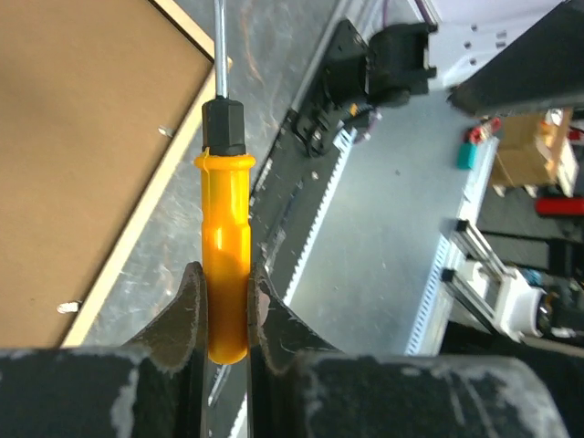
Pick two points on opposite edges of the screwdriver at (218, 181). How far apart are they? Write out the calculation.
Real size ≈ 1.5 cm
Opposite edges: (201, 181), (249, 183)
Apparent size = √((249 − 201)² + (183 − 181)²) = 48 px
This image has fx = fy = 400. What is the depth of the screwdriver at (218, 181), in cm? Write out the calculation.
Distance = focal length × real size / apparent size = 400 × 1.5 / 48 = 12.5 cm
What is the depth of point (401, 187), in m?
0.684
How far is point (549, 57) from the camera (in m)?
0.149
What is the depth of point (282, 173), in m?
0.514
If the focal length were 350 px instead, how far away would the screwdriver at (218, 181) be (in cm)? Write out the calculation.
Distance = focal length × real size / apparent size = 350 × 1.5 / 48 = 10.9 cm
